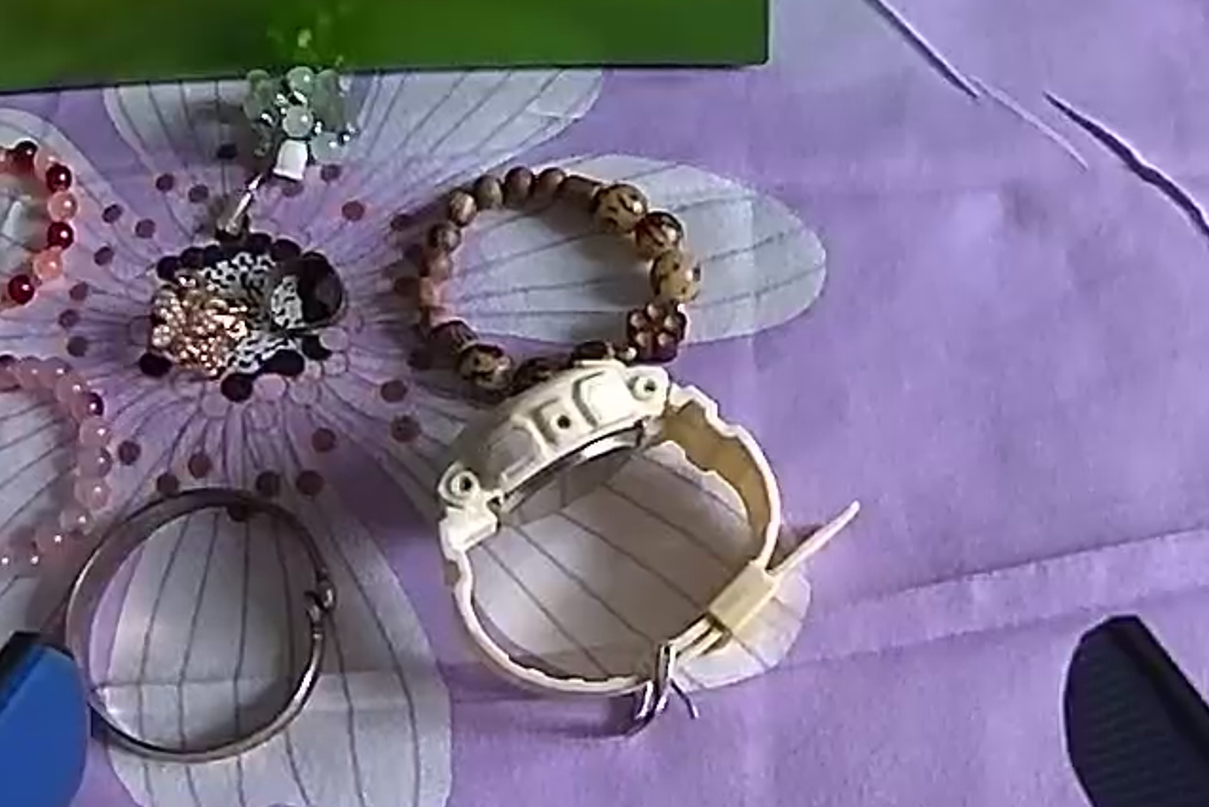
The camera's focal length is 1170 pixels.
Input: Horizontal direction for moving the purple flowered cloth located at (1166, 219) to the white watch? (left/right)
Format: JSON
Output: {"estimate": "left"}
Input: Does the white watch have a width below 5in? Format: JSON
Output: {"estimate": true}
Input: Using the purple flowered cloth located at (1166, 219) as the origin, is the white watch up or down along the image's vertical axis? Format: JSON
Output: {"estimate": "down"}
